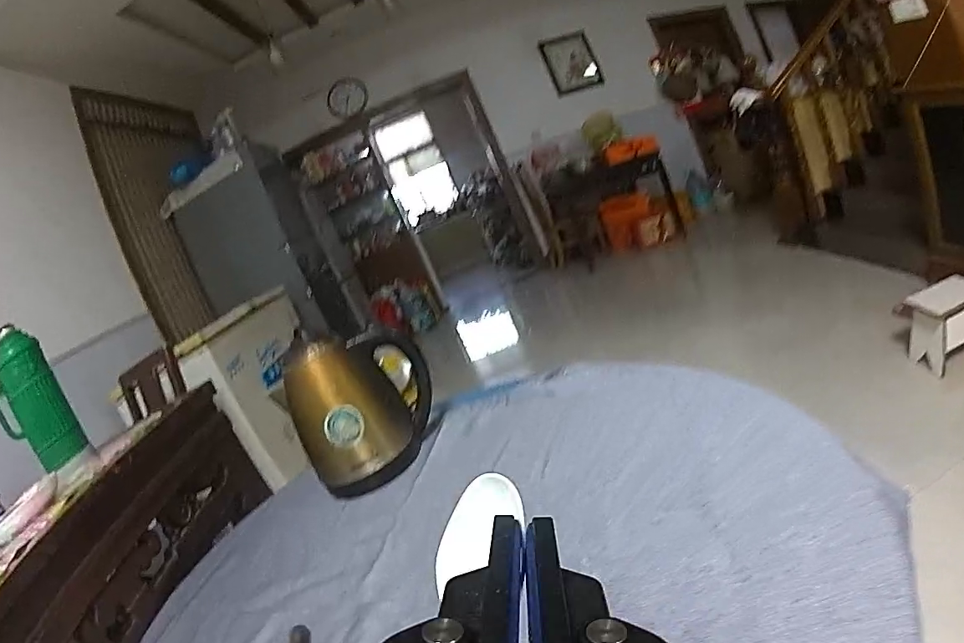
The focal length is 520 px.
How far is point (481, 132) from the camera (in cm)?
406.4
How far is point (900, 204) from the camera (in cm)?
189.6
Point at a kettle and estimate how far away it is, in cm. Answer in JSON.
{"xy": [361, 434], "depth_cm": 64.0}
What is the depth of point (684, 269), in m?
3.037
